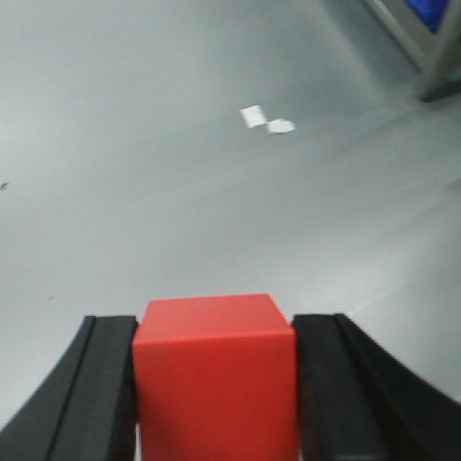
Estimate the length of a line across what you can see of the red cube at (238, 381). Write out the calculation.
True size ≈ 3.6 cm
Opposite edges: (136, 384), (295, 380)
Size in pixels = √((295 - 136)² + (384 - 380)²) = 159 px
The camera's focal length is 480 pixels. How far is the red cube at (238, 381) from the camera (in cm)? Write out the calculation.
Distance = focal length × true size / size in pixels = 480 × 3.6 / 159 = 10.9 cm
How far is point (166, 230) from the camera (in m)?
1.229
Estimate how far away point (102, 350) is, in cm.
10.7
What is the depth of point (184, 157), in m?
1.342
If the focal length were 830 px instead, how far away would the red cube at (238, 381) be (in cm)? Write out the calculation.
Distance = focal length × true size / size in pixels = 830 × 3.6 / 159 = 18.8 cm
